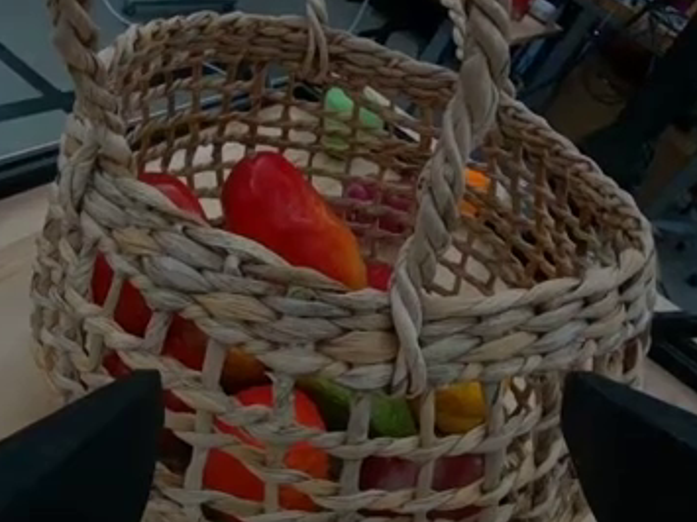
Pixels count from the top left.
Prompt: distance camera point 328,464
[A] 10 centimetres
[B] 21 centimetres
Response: [B] 21 centimetres

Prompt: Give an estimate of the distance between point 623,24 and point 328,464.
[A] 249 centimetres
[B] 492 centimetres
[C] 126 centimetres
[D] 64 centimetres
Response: [A] 249 centimetres

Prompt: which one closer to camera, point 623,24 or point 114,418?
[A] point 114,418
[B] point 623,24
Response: [A] point 114,418

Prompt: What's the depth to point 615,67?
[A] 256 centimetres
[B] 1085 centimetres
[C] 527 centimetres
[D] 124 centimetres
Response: [A] 256 centimetres

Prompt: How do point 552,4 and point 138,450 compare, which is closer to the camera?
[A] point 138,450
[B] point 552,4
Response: [A] point 138,450

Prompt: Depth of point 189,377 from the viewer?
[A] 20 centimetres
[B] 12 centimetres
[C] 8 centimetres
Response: [A] 20 centimetres

